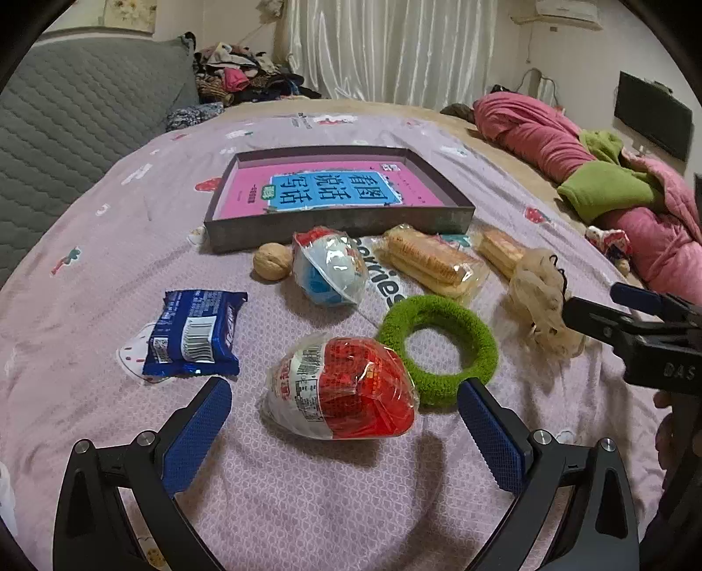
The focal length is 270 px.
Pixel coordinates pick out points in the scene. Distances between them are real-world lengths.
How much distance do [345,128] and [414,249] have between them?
1.814ft

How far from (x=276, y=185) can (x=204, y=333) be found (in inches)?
10.77

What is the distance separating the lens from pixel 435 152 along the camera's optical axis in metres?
0.509

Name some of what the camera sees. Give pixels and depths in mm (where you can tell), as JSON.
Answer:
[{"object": "shallow dark box", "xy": [456, 216], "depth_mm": 288}, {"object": "grey quilted headboard", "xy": [75, 114]}, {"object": "blue-white egg toy", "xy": [329, 268], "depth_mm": 179}, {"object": "pink book", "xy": [334, 193], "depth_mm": 335}, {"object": "walnut", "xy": [272, 262], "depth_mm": 220}, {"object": "green ring", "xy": [439, 349]}]

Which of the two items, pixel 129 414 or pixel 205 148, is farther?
pixel 205 148

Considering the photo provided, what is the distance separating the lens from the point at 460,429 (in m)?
0.131

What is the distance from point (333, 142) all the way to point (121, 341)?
50.7 centimetres

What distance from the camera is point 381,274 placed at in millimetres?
232

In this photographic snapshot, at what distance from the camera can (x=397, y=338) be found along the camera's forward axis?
157 millimetres

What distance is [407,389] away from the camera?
11.2cm

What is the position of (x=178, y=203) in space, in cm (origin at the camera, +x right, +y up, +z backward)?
(-23.7, 13.8, -31.2)

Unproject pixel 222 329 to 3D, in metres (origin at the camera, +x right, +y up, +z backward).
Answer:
(-0.079, -0.018, -0.159)

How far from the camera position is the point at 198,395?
3.55 inches

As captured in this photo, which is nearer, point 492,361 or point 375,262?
point 492,361

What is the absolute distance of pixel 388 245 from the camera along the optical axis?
9.30 inches

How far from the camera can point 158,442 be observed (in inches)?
2.34

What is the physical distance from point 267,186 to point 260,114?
0.801m

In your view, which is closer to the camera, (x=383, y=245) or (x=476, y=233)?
(x=383, y=245)
